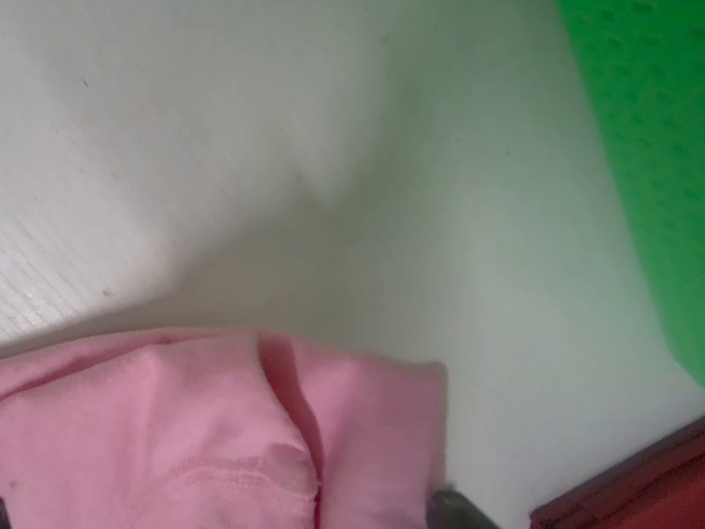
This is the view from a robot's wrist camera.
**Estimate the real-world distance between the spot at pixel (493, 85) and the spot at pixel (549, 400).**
14.0 cm.

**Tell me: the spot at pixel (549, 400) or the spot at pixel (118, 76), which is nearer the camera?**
The spot at pixel (118, 76).

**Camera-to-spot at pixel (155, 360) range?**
13.4 cm.

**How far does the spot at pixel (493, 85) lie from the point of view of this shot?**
15.9 cm.

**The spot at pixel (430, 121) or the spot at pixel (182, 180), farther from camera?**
The spot at pixel (430, 121).

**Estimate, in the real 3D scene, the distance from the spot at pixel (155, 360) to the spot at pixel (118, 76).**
8.0 cm.

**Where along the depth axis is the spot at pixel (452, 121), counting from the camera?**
15.9 cm.

